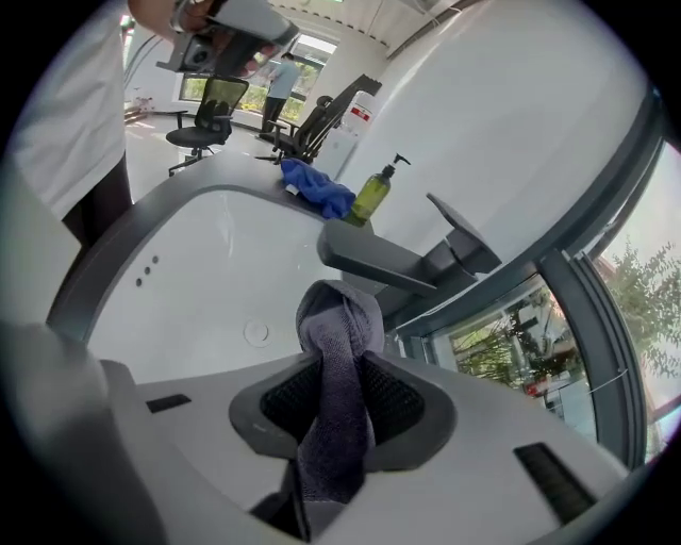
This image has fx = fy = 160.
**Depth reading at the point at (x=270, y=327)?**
Approximately 26.8 centimetres

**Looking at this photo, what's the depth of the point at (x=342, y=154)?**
Approximately 144.6 centimetres

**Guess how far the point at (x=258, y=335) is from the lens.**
Approximately 26.2 centimetres

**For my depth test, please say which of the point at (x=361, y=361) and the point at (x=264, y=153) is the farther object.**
The point at (x=264, y=153)

